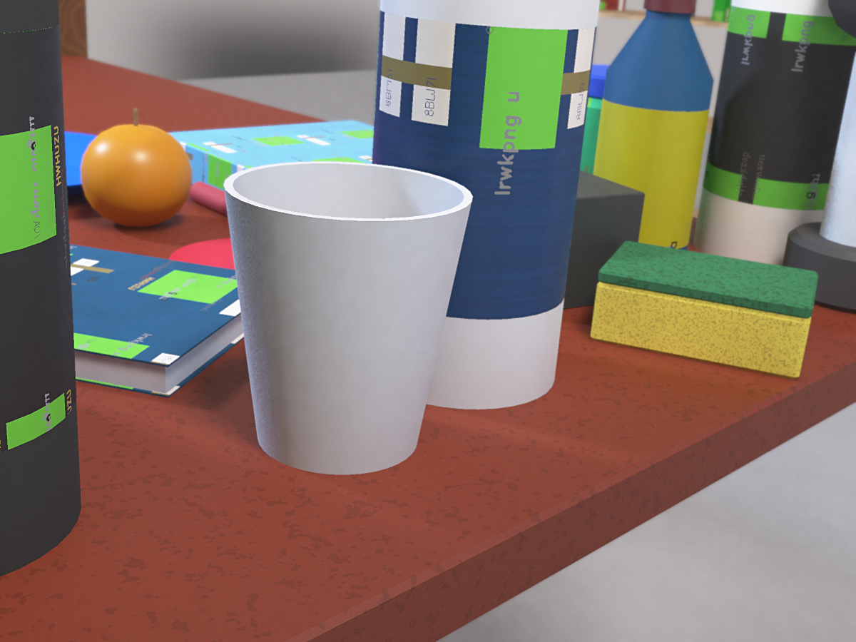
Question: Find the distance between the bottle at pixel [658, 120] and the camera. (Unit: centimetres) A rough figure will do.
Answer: 62cm

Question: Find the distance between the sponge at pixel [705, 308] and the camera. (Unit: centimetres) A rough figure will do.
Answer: 51cm

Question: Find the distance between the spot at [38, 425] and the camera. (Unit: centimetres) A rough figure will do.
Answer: 32cm

